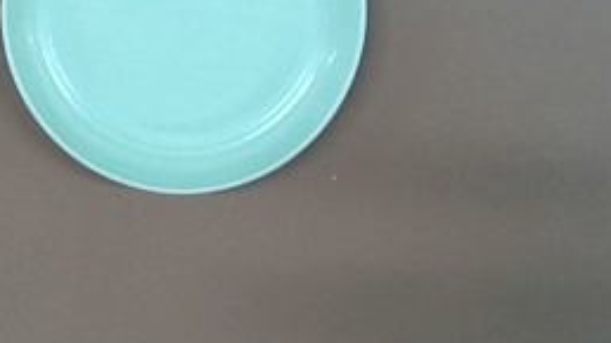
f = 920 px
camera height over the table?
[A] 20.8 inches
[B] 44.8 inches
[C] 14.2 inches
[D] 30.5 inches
[A] 20.8 inches

